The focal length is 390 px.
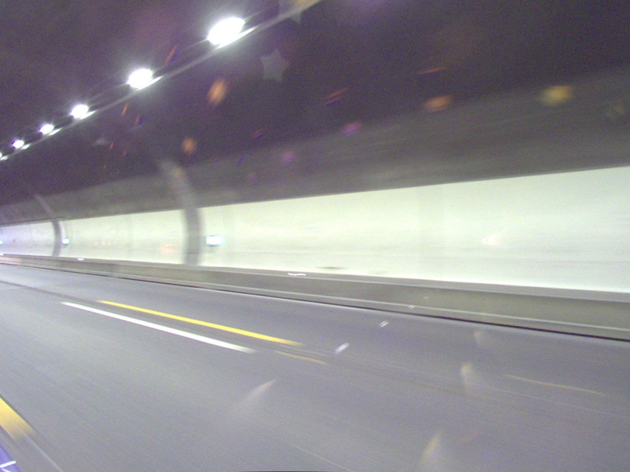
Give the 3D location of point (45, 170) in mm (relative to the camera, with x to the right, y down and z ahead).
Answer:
(-17981, -4289, 24969)

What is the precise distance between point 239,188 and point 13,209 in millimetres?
30073

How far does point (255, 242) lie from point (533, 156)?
11.2 meters

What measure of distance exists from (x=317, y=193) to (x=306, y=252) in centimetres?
243

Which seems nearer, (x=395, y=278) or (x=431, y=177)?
(x=431, y=177)

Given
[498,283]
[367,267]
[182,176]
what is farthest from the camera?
[182,176]

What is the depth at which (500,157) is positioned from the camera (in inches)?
437

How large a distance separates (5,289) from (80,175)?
1106cm

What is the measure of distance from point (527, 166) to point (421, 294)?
459 centimetres

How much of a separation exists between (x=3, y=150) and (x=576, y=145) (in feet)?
97.5

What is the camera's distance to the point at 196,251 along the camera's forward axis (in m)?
20.4

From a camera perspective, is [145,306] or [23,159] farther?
[23,159]

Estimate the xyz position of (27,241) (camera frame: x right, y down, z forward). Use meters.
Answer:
(-28.51, 0.51, 37.02)

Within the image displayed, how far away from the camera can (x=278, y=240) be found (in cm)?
1680

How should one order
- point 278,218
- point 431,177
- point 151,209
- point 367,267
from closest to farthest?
point 431,177, point 367,267, point 278,218, point 151,209

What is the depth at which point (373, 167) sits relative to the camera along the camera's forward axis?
13174 millimetres

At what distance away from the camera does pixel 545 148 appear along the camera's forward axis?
33.9 feet

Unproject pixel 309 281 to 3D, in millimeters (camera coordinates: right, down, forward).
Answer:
(-232, 1732, 15490)

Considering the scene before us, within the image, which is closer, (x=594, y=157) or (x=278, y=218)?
(x=594, y=157)

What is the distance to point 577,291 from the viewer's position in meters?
10.4

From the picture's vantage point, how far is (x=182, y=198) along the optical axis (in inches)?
784

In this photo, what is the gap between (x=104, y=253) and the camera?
1056 inches

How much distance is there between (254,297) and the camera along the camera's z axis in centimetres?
994
